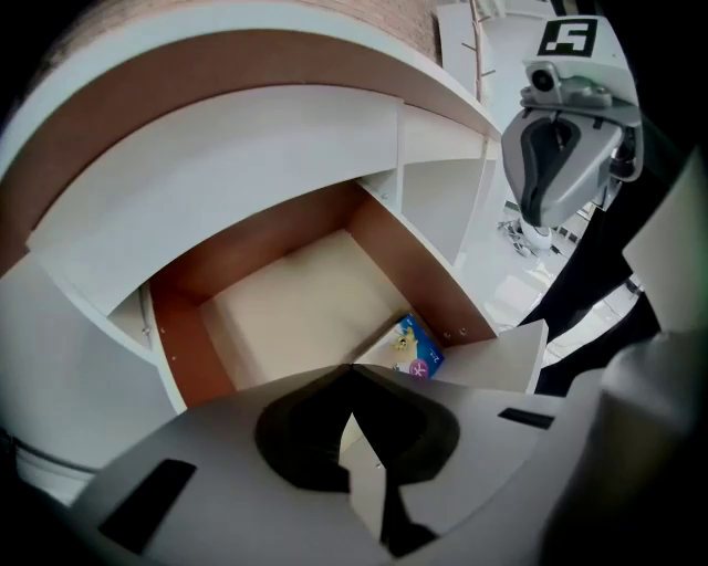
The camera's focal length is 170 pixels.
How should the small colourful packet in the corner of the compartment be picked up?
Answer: Grip it gently, without crushing it
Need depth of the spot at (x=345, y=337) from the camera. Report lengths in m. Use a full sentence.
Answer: Judging by eye, the spot at (x=345, y=337) is 0.226 m from the camera.
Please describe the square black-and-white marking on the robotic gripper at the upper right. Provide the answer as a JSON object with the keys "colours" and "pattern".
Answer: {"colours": ["black", "white"], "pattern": "blocky geometric marker"}
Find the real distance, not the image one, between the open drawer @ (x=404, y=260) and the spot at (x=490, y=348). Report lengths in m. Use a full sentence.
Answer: A string stretched from the open drawer @ (x=404, y=260) to the spot at (x=490, y=348) would measure 0.158 m.
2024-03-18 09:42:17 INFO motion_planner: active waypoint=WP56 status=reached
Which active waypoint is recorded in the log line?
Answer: WP56
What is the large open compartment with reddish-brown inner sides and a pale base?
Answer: An open drawer
